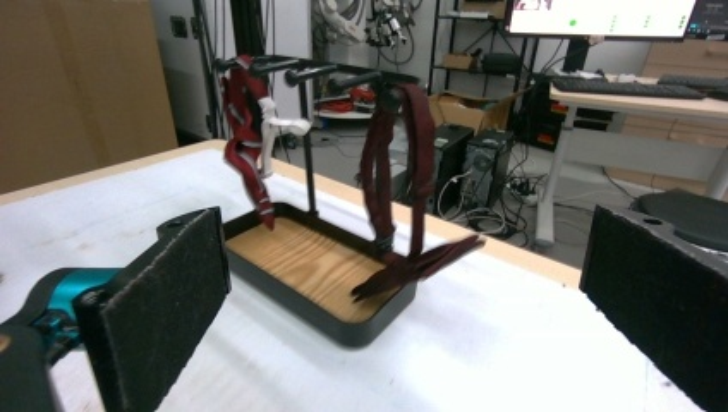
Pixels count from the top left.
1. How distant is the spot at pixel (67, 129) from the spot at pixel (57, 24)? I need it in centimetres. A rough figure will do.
About 41 centimetres.
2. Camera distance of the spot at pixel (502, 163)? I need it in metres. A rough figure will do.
About 1.74 metres.
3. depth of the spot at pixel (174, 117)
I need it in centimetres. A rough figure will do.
About 237 centimetres.
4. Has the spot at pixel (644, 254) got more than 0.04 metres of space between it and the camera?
Yep.
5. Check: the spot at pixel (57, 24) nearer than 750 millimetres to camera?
Nope.
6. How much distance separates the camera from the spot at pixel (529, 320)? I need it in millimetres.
About 316 millimetres.
